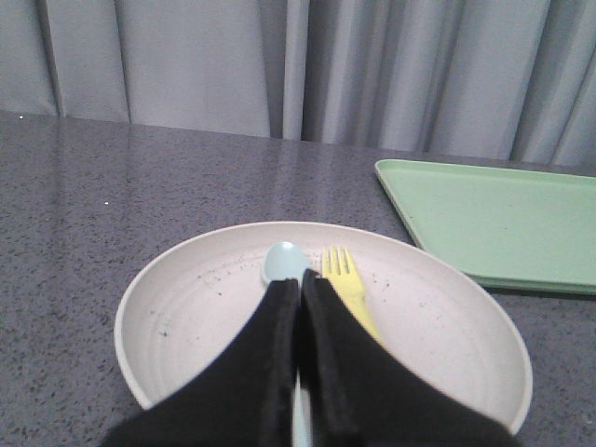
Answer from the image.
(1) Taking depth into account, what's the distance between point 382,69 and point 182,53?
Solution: approximately 27.0 cm
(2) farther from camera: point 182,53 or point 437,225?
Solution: point 182,53
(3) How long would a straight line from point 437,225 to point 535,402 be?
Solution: approximately 19.9 cm
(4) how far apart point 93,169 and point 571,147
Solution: approximately 64.1 cm
